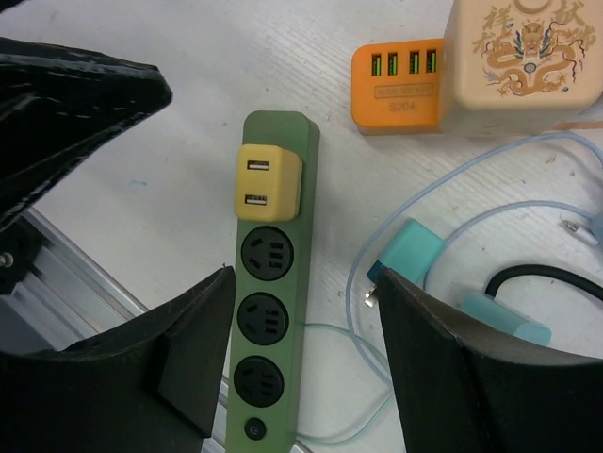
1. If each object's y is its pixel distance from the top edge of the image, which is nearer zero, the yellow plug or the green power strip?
The yellow plug.
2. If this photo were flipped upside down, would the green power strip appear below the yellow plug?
No.
